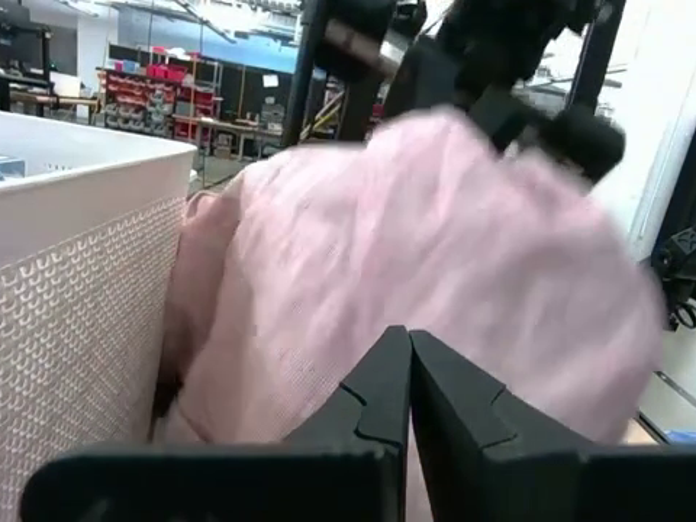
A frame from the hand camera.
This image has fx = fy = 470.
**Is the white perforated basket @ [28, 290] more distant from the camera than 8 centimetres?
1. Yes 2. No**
1

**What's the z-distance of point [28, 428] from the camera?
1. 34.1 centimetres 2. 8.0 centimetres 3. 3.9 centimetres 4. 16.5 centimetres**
4

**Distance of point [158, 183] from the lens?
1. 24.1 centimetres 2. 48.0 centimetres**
1

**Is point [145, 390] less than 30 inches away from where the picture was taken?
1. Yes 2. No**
1

